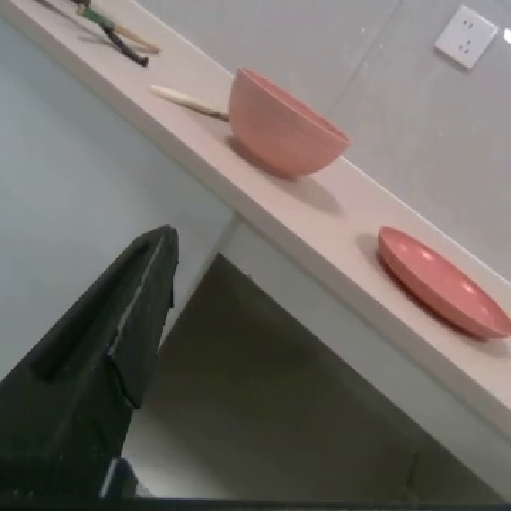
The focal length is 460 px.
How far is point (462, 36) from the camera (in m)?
0.898
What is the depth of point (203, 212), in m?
0.434
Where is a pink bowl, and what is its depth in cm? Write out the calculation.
Location: (286, 125)
Endpoints: (229, 100), (326, 165)
Apparent size = √((326 − 229)² + (165 − 100)²) = 117 px
Physical size ≈ 12.5 cm
Depth = focal length × physical size ÷ apparent size = 460 × 12.5 ÷ 117 = 49.1 cm
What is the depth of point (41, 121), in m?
0.497
